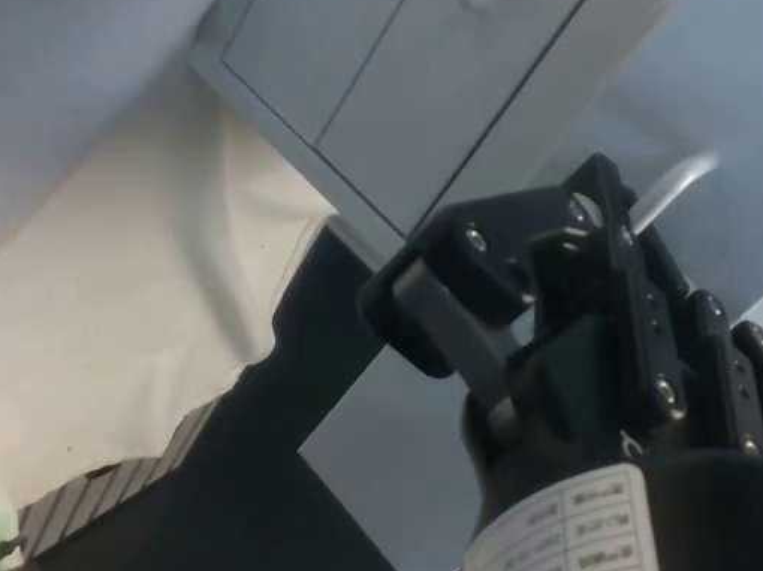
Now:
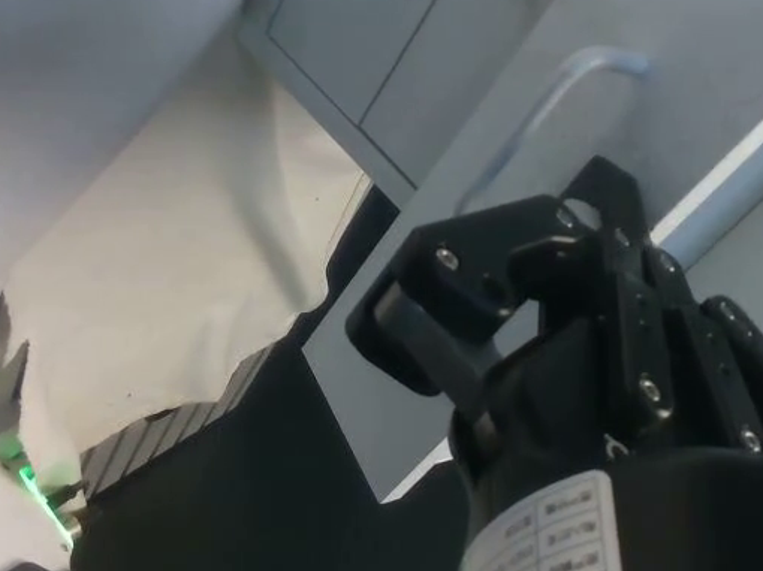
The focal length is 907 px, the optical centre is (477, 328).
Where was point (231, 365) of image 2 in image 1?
[174, 418]
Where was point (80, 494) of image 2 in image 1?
[17, 551]
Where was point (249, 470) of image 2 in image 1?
[192, 531]
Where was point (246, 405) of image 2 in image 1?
[189, 464]
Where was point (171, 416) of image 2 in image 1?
[111, 473]
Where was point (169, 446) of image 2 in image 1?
[109, 506]
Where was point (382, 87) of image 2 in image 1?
[332, 115]
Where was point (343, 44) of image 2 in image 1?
[293, 74]
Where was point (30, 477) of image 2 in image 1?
out of view
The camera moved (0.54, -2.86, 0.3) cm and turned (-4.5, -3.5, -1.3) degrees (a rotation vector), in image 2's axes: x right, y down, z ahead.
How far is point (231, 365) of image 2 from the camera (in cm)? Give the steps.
Same point in image 1: (174, 418)
Lens distortion: small
With the camera's turn undone = (174, 418) rotated by (4.5, 3.5, 1.3) degrees = (235, 339)
Shift in y = 339 - 365 = -26 px
Pixels from centre = 339 - 328 = 11 px
Depth = (focal length × move down - pixels from centre × move ahead) / shift = (907 × (-2.86) - 11 × 0.3) / (-26) = (-2594.02 - 3.3) / (-26) = -2597.32 / (-26) = 99.9 cm
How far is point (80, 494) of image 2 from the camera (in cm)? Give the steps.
Same point in image 1: (17, 551)
Lens distortion: small
With the camera's turn undone = (17, 551) rotated by (4.5, 3.5, 1.3) degrees = (87, 462)
Shift in y = 462 - 494 = -32 px
Pixels from centre = 462 - 328 = 134 px
Depth = (focal length × move down - pixels from centre × move ahead) / shift = (907 × (-2.86) - 134 × 0.3) / (-32) = (-2594.02 - 40.2) / (-32) = -2634.22 / (-32) = 82.3 cm
